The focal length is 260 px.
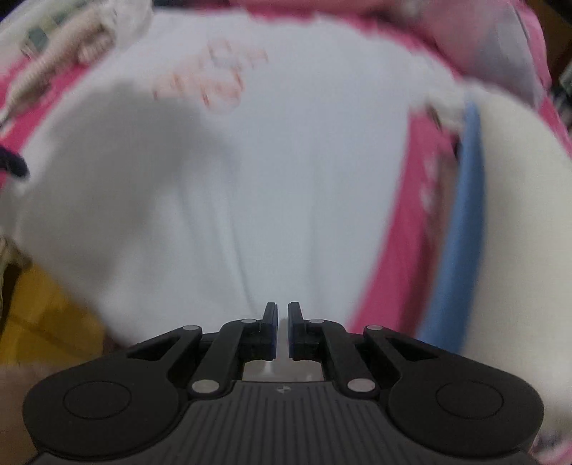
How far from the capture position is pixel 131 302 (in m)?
0.219

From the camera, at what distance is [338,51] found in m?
0.351

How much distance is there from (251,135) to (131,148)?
15.3cm

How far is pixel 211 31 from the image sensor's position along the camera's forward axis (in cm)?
37.7

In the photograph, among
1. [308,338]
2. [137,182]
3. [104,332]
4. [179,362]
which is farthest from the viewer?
[137,182]

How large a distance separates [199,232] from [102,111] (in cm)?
28.5

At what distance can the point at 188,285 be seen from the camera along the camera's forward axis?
0.229 meters

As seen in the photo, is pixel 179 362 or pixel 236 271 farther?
pixel 236 271

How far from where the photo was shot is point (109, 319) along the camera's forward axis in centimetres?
21.1

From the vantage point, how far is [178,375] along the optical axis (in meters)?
0.063

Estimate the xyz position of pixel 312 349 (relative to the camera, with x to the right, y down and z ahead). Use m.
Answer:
(0.010, 0.037, 0.089)

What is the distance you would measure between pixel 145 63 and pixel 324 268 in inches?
18.11

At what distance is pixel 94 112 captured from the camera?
1.005 feet

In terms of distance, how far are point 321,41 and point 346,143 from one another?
24.2 centimetres

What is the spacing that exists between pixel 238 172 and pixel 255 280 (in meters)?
0.115

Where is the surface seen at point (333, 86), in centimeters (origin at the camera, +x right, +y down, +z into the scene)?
(7.1, -22.1, 32.3)

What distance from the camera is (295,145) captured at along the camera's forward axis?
0.287 m

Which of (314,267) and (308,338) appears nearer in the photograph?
(308,338)

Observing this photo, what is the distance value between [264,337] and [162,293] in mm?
170

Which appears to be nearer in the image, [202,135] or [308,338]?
[308,338]

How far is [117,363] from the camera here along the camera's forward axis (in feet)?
0.186

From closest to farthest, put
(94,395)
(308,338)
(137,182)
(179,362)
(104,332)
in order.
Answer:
(94,395) → (179,362) → (308,338) → (104,332) → (137,182)

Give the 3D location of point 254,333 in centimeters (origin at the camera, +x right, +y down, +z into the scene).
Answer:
(-1.0, 3.2, 9.3)
